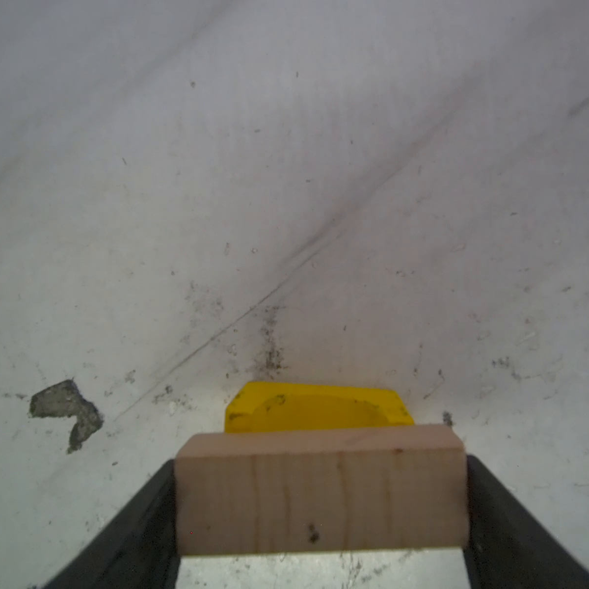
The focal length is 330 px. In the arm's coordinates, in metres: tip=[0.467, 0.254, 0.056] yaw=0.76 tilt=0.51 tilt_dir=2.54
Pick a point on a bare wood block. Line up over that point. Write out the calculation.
Bare wood block: at (361, 487)
Where the gripper would land: (314, 474)
Gap right in the image ≈ 0.013 m
Gap up in the image ≈ 0.004 m
Image right, in the arm's axes = (cos(yaw), sin(yaw)) = (cos(0.76), sin(0.76)) = (0.725, 0.689)
Image up, in the arm's axes = (-sin(yaw), cos(yaw)) = (-0.689, 0.725)
Move = gap right × image right + gap up × image up = 0.013 × (0.725, 0.689) + 0.004 × (-0.689, 0.725) = (0.007, 0.012) m
New position = tip + move = (0.467, 0.254) + (0.007, 0.012) = (0.474, 0.266) m
Length of the move = √(0.007² + 0.012²) = 0.014 m
Already lined up (within 0.02 m)? 0.014 < 0.02, so yes
